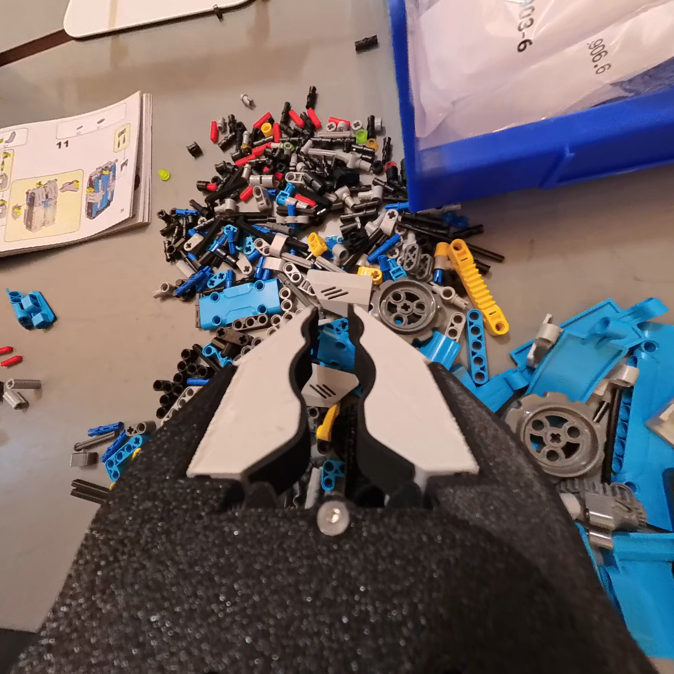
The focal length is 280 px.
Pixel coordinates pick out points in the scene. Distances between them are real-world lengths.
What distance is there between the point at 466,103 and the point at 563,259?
0.095m

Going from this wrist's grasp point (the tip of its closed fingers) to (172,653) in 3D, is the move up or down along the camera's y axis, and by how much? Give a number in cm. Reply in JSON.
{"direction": "down", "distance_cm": 5.7}

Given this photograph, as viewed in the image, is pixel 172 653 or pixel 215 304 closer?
pixel 172 653

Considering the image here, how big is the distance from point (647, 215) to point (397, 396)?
17.9 centimetres

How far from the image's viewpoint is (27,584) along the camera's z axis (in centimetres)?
18.6

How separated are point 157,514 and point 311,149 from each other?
0.217m

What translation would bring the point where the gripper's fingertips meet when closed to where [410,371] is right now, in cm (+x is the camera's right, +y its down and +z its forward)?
(2.5, 2.6, -6.1)

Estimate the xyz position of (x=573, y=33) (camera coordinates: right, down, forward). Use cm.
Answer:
(8.7, -11.2, 10.5)

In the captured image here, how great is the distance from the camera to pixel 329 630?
3.9 cm

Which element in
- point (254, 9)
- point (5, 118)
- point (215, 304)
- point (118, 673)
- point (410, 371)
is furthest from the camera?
point (5, 118)

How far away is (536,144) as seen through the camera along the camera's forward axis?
11.6 cm

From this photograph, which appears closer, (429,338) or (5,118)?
(429,338)

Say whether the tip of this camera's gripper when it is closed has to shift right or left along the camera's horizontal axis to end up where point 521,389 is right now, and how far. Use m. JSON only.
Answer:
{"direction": "right", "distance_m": 0.094}

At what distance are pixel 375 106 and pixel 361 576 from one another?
25.0cm

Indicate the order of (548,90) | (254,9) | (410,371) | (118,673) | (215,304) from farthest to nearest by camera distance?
(254,9)
(215,304)
(548,90)
(410,371)
(118,673)

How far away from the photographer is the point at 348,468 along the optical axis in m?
0.146

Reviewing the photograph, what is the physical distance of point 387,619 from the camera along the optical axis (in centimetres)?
4.0

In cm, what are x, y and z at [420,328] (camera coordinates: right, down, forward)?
(4.3, -0.4, 14.7)

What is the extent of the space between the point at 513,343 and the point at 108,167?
0.329 metres

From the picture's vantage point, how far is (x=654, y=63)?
4.49 inches

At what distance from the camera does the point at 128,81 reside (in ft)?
0.836

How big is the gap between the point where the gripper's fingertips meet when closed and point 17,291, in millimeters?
283

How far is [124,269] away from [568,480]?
303 millimetres

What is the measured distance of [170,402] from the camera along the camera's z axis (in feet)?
0.595

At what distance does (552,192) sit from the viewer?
0.161 meters

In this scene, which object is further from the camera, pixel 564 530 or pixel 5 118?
pixel 5 118

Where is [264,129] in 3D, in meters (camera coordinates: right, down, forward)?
(-0.052, -0.150, 0.205)
